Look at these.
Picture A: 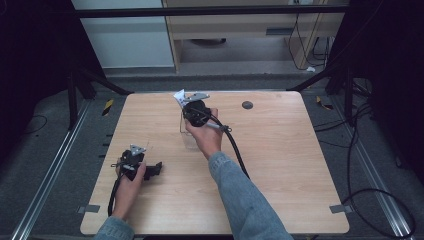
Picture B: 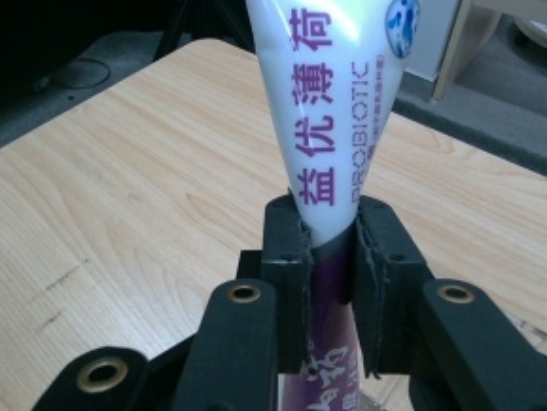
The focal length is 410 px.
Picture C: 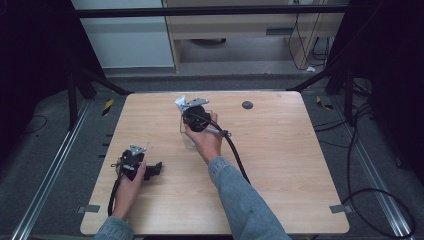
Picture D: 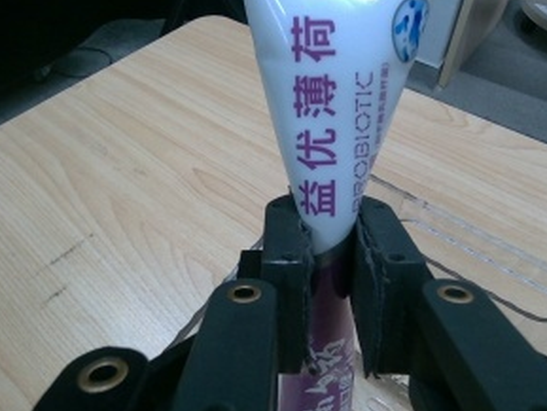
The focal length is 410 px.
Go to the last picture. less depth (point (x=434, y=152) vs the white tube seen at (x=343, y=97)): The white tube seen at (x=343, y=97)
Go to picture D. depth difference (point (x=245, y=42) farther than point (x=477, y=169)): 118 millimetres
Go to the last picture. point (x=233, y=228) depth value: 265 millimetres
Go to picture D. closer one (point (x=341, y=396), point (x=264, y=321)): Point (x=264, y=321)
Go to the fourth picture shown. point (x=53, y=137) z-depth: 326 millimetres
